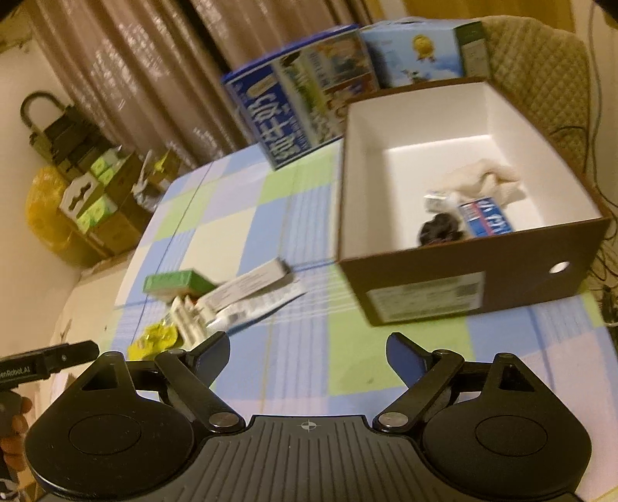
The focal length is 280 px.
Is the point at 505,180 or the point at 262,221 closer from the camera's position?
the point at 505,180

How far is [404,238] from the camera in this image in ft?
1.171

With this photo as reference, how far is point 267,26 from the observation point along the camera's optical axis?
1.053m

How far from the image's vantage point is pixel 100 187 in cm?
127.2

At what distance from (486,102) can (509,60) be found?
0.259m

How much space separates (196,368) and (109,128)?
2.192 m

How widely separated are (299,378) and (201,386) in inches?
9.63

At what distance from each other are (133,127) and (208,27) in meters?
0.844

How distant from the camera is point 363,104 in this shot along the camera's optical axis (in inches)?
16.53

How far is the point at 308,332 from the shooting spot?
0.332 metres

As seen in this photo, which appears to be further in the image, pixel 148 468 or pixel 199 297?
pixel 199 297

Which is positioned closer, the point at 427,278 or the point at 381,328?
the point at 427,278

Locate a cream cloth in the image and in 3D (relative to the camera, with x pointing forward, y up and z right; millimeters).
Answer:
(483, 178), at (306, 113, 221)

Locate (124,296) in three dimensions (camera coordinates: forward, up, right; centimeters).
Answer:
(54.0, -6.3, -40.0)

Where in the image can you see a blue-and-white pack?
(485, 220)

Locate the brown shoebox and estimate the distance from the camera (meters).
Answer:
[475,286], 0.223 meters

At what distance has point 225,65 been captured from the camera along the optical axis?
4.119ft

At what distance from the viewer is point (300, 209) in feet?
1.564

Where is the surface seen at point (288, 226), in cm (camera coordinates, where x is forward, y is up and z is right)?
(46.2, 6.5, -3.2)

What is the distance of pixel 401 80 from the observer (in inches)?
19.02
